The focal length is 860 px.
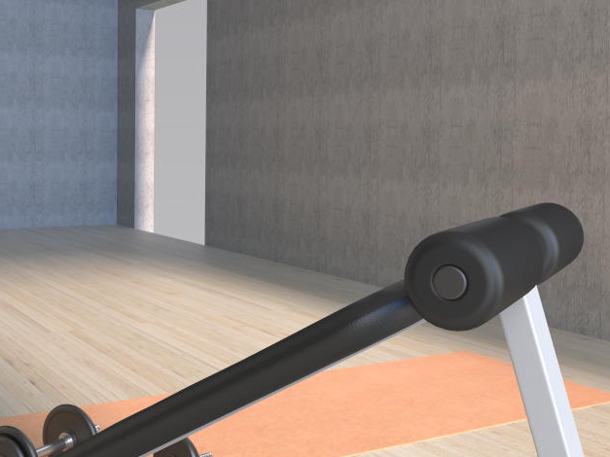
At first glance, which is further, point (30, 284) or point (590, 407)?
point (30, 284)

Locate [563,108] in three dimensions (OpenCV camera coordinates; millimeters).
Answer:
(1141, -534, 3907)

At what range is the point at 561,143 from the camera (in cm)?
393

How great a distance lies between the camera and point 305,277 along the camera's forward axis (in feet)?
17.4

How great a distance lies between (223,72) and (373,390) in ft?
13.2

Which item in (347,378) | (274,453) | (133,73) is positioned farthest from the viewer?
(133,73)

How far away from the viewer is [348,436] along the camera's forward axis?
8.08 ft

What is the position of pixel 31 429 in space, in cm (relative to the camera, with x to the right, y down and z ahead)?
(-77, 57, 241)

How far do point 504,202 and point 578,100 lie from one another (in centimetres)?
62

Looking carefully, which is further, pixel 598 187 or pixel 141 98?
pixel 141 98

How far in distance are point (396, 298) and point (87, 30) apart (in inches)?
307

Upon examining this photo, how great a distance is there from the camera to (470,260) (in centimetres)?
70

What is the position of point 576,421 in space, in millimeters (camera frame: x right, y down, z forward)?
(801, 571, 2680)

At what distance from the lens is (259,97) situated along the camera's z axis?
6.05m

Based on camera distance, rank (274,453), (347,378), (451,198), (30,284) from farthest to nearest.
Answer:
1. (30,284)
2. (451,198)
3. (347,378)
4. (274,453)

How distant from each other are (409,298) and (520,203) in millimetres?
3536

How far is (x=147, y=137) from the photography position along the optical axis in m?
8.00

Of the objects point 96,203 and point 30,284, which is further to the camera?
point 96,203

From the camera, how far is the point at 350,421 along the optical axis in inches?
102

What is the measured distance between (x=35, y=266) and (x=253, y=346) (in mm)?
2517

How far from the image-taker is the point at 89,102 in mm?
8115

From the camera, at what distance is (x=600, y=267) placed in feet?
12.5

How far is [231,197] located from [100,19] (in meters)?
2.81
